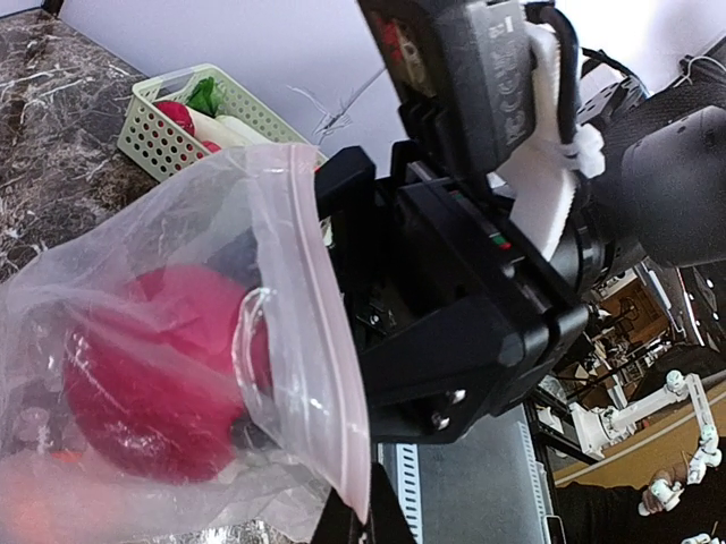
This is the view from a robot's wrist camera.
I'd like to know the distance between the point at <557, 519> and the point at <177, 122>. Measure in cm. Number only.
88.6
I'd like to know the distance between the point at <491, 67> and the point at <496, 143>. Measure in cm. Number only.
2.0
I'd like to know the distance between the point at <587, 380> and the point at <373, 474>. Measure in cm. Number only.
450.8
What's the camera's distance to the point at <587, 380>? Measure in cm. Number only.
362.4
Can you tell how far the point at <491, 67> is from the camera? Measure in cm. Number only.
6.3
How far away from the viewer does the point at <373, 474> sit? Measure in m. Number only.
0.083
